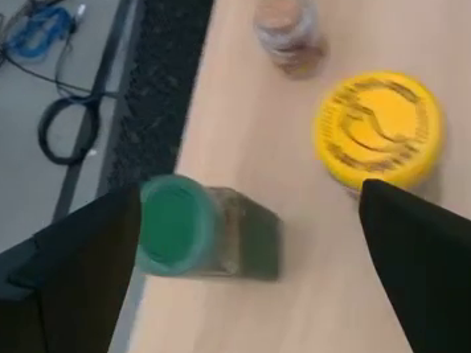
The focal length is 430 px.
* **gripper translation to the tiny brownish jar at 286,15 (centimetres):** right by 3.1, up by 3.1 and forward by 17.1
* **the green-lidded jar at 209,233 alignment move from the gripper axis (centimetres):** left by 1.4 and down by 4.8
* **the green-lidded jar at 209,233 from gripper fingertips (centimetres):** 7.6
